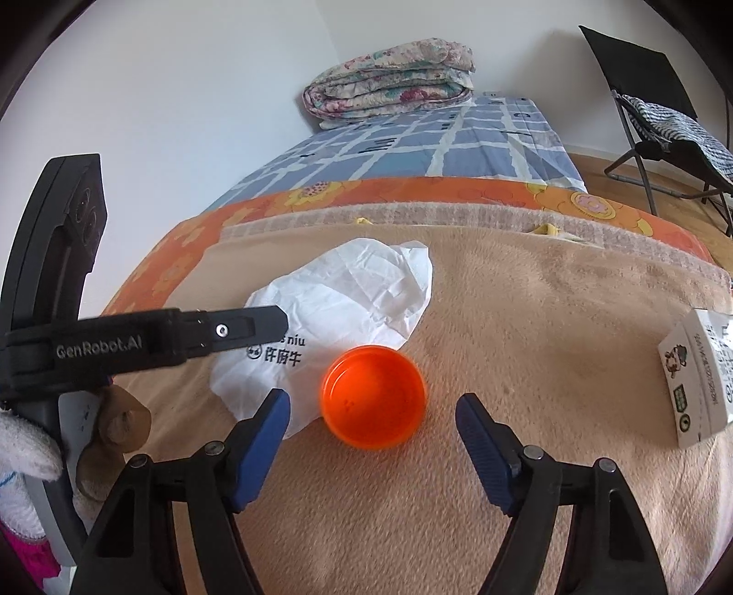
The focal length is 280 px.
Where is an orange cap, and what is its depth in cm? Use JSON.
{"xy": [373, 395], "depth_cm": 12.6}
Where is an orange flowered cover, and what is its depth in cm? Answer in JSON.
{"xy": [412, 192], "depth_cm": 32.7}
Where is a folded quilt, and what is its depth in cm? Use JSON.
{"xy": [390, 87], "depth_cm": 86.2}
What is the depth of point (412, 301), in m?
0.152
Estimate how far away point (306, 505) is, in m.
0.117
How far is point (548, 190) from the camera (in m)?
0.271
